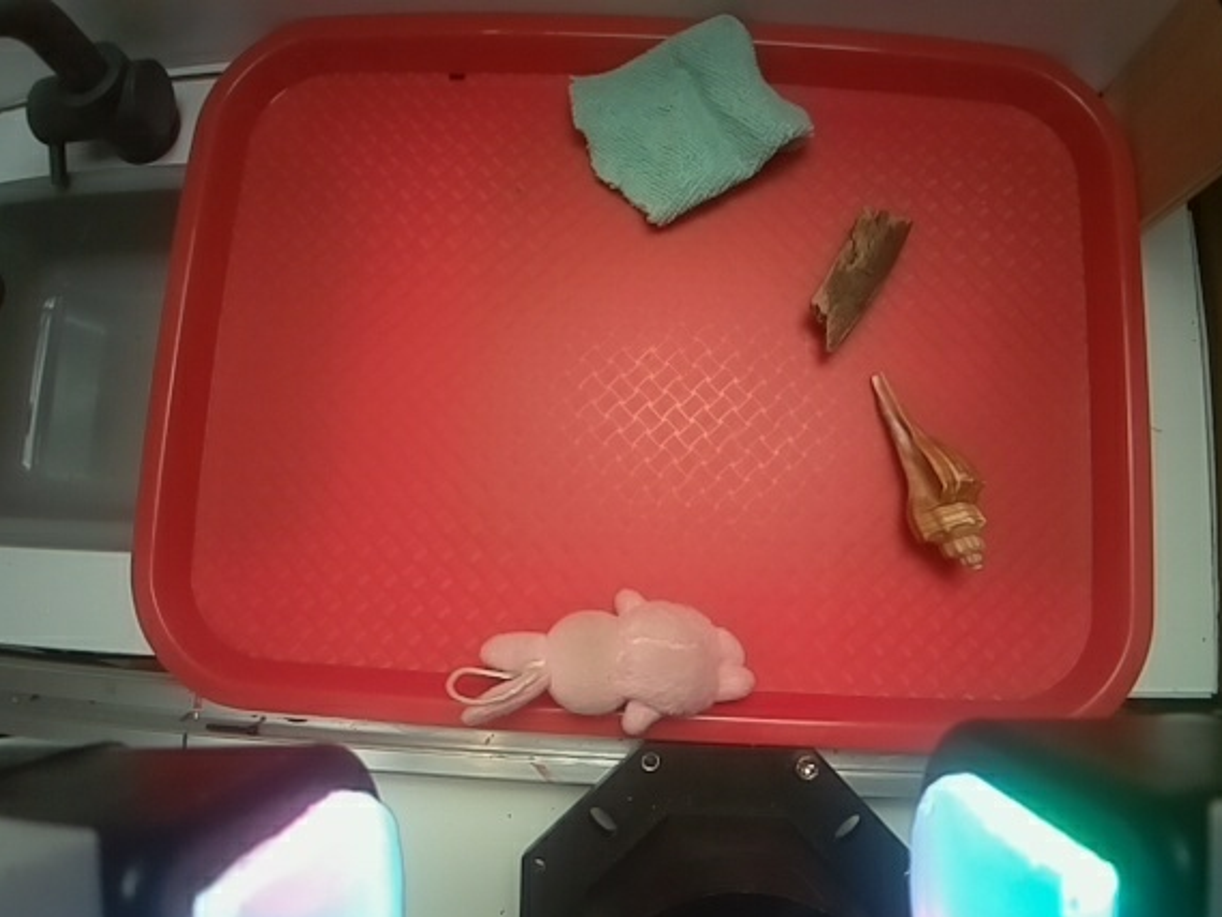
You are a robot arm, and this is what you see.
I'm wondering how far the dark tap located at (80,86) is from the shell located at (935,477).
41.5 cm
Estimate the blue-green cloth's real width, not how big it looks in the image.
8.1 cm
I want to know how far the pink plush toy located at (621,658) is from the red tray located at (411,385).
14.8 cm
How far from the camera would you say the blue-green cloth is?
29.5 cm
